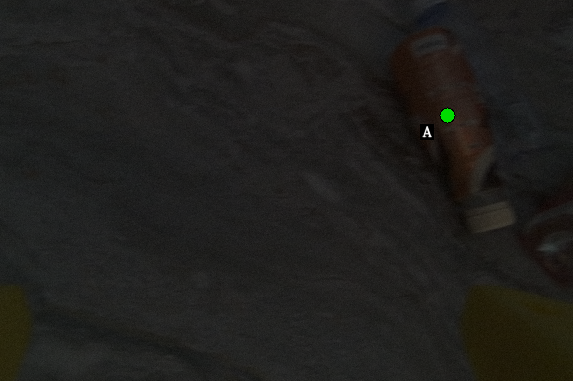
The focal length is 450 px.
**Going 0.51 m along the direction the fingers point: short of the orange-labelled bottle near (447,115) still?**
nope

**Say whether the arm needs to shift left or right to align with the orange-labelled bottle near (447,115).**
right

